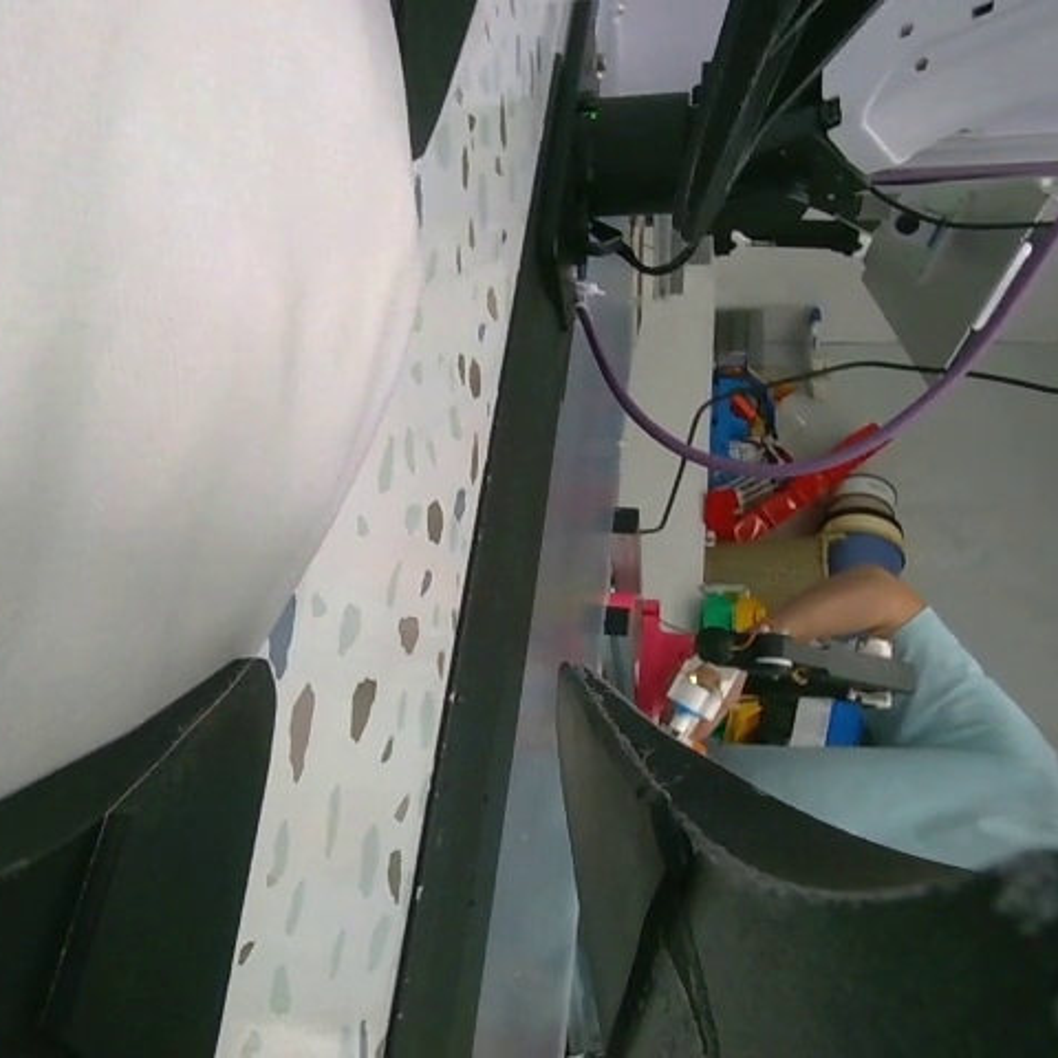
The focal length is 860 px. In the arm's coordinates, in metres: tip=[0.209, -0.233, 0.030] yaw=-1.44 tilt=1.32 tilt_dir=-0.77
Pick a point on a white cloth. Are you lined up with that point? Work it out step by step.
White cloth: pixel (78, 258)
Where the gripper would land if lowered straight down: (246, 657)
Error right in the picture ≈ -0.040 m
Error up in the picture ≈ 0.066 m
Picture right, in the arm's axes = (cos(yaw), sin(yaw)) = (cos(-1.44), sin(-1.44)) = (0.130, -0.991)
Picture up, in the arm's axes = (-sin(yaw), cos(yaw)) = (0.991, 0.130)
Move = error right × picture right + error up × picture up = -0.040 × (0.130, -0.991) + 0.066 × (0.991, 0.130) = (0.060, 0.048) m
Target = tip + move = (0.209, -0.233) + (0.060, 0.048) = (0.269, -0.185) m
Distance to move = √(0.060² + 0.048²) = 0.077 m
Lined up (within 0.02 m)? 0.077 ≥ 0.02, so no
